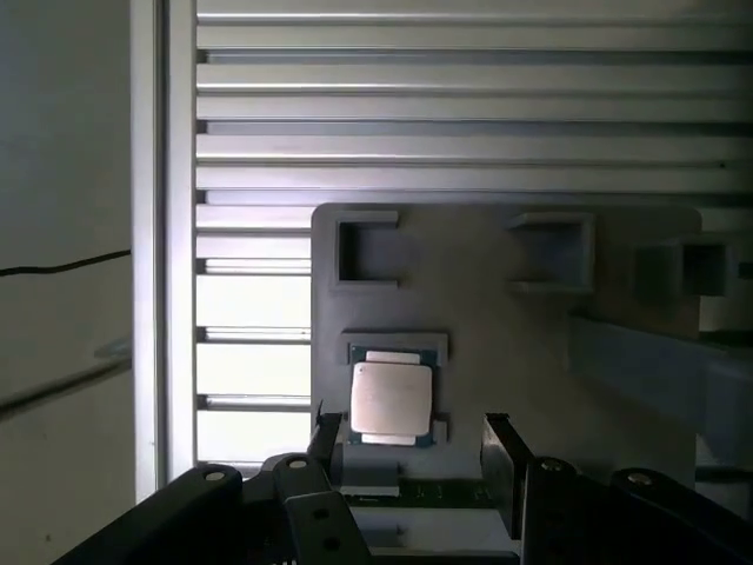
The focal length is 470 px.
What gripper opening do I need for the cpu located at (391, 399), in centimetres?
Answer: 4.2 cm.
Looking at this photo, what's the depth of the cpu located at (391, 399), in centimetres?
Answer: 24.5 cm.
